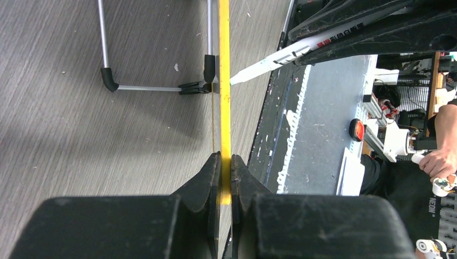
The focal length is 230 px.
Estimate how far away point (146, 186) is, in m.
0.298
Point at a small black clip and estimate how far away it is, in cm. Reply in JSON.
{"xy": [197, 87], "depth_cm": 33.3}
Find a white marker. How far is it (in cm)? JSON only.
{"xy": [283, 56], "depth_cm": 15.1}
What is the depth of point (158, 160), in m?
0.308
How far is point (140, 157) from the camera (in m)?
0.291
